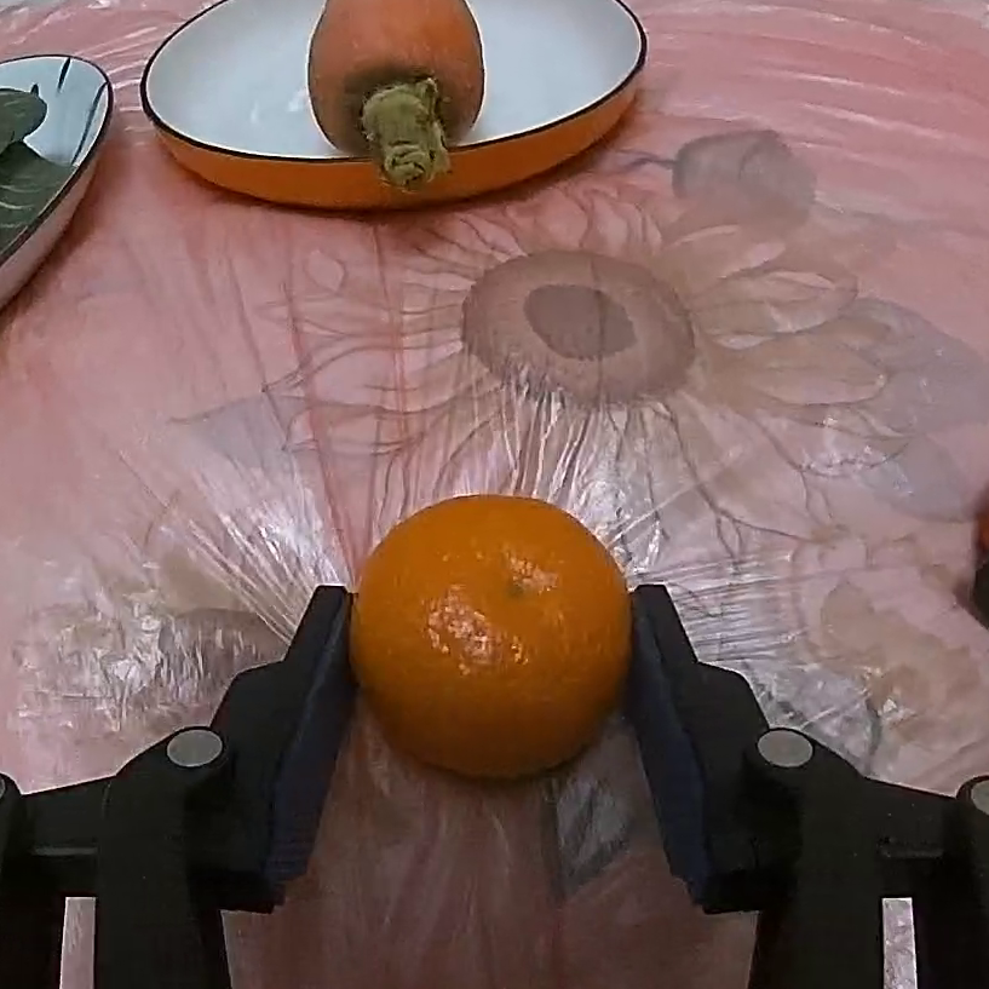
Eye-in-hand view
Q1. Give me the width of the large orange, please.
A1. Just about 0.040 m.

Q2. For the large orange and the pink plastic sheet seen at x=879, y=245, which is farther from the camera?
A2. Looks like the pink plastic sheet.

